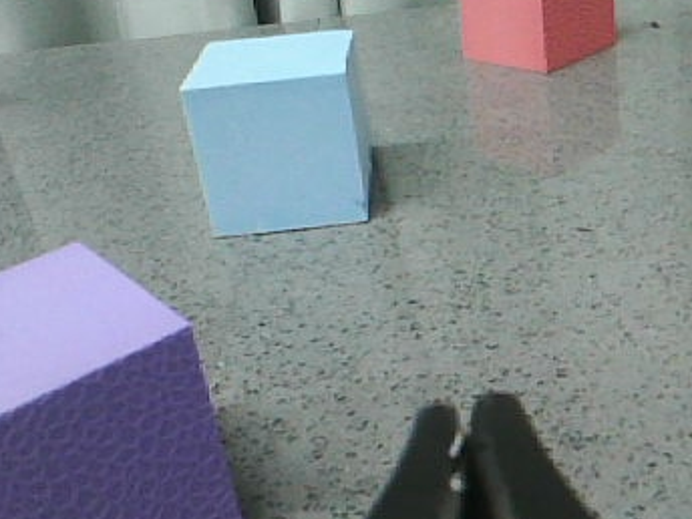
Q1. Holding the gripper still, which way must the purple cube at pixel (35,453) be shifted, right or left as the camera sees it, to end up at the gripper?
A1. right

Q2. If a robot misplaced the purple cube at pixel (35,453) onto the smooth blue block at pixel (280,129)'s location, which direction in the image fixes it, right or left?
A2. left

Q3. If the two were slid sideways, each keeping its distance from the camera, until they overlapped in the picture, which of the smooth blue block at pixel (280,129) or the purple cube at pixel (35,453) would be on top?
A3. the purple cube

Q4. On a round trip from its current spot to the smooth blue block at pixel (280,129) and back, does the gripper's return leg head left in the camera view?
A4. no

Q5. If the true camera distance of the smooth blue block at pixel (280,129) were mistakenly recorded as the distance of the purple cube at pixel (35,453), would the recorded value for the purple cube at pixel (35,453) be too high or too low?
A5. too high

